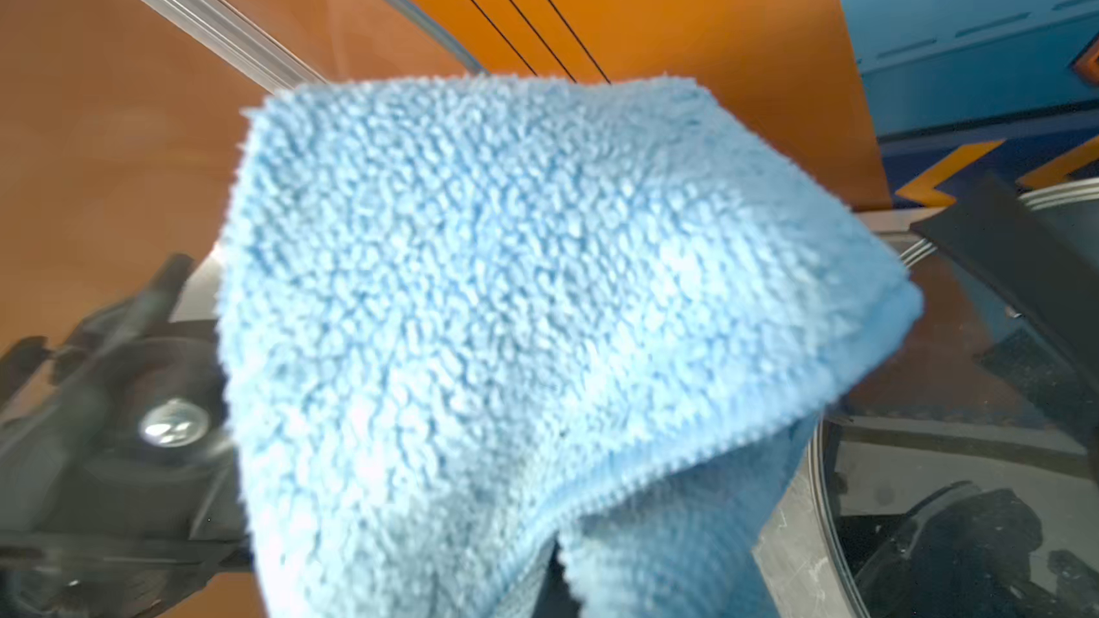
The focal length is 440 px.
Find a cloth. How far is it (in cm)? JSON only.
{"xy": [538, 290], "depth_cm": 5.8}
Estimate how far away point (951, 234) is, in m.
0.210
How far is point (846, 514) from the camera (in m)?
0.267
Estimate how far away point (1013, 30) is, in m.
0.272
